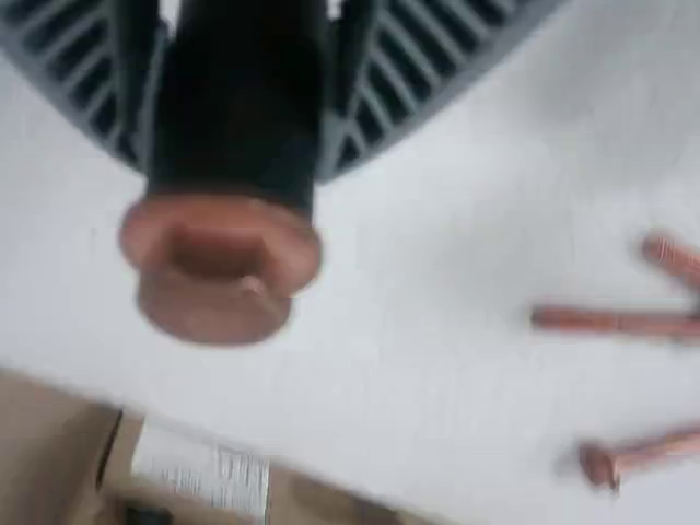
Quick one: depth of the point at (409, 505) (inches)?
=> Roughly 10.4 inches.
Let me know the depth of the point at (396, 501). I need it in inches.
=> Roughly 10.5 inches.
Kindly provide the distance between the point at (396, 501) and the point at (671, 464). I need it in inches.
=> Roughly 5.5 inches.
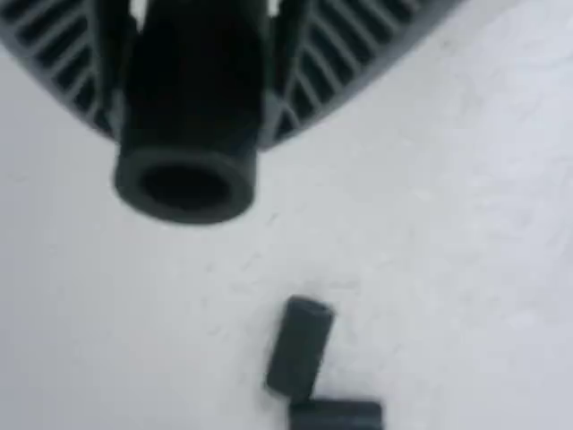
Quick one: depth of the point at (54, 216) (inches)?
=> Roughly 12.0 inches.
Let me know the depth of the point at (122, 223). I need it in inches.
=> Roughly 11.8 inches.
Kindly provide the distance between the point at (95, 382) and the point at (332, 297). I need it in inches.
=> Roughly 6.8 inches.
